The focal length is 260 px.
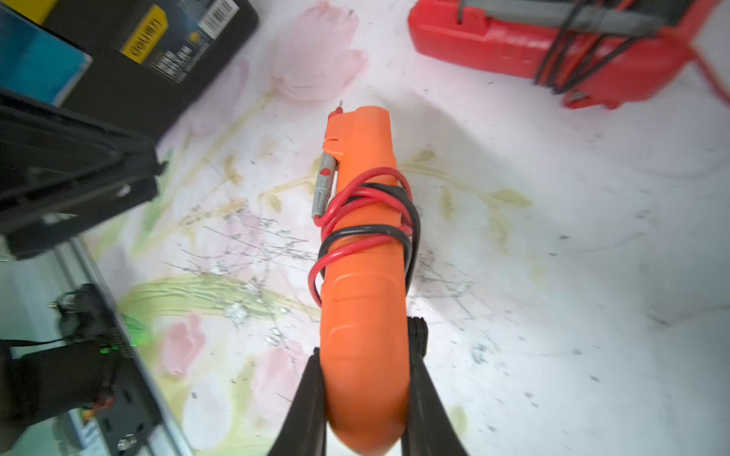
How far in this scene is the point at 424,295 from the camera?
0.204 m

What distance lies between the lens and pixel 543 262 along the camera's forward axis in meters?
0.181

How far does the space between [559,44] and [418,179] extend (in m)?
0.116

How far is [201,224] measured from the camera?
11.49 inches

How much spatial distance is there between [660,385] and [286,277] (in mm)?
273

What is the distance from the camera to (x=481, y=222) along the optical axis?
0.198 metres

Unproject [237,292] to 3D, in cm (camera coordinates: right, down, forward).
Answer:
(-12.8, 6.6, 26.4)

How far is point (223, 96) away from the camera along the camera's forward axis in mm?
306

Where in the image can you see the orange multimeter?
(364,299)

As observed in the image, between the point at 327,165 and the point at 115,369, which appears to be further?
the point at 115,369

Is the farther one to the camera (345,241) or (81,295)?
(81,295)

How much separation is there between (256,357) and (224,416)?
6.5 centimetres

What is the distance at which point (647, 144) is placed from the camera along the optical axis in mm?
171

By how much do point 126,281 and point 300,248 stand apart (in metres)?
0.252

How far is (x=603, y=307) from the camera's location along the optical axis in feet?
0.550

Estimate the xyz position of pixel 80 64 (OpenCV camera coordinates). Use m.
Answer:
(-0.254, -0.136, 0.230)

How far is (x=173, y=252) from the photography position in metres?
0.301

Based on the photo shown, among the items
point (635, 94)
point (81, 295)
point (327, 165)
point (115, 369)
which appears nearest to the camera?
point (327, 165)
